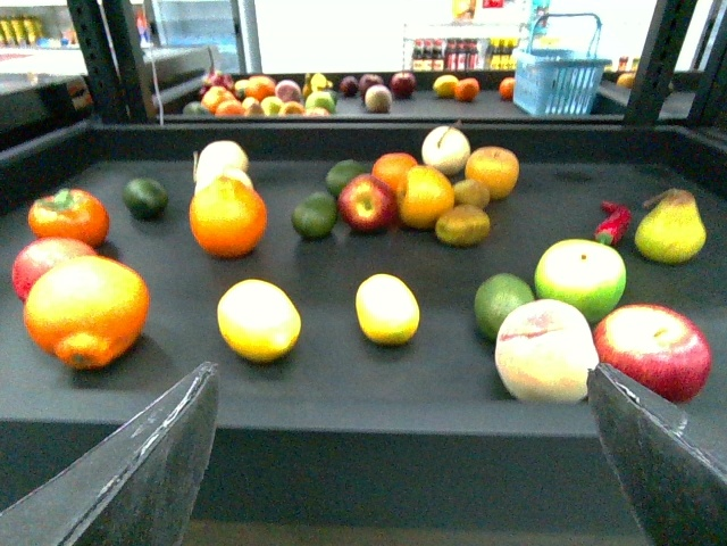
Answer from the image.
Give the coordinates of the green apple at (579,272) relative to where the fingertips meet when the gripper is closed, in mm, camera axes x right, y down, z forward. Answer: (203, -29, 338)
